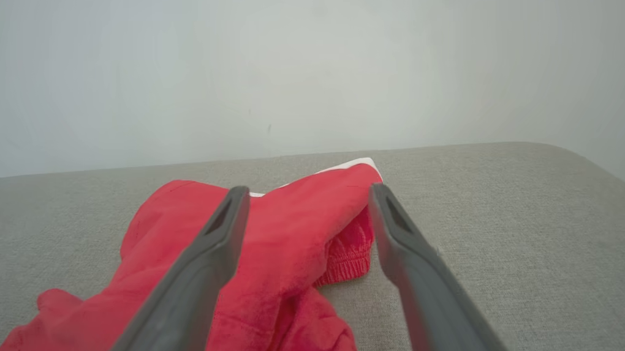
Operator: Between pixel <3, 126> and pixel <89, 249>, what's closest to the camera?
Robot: pixel <89, 249>
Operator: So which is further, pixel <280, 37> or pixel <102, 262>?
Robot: pixel <280, 37>
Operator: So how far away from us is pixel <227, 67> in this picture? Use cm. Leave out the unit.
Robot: 55.3
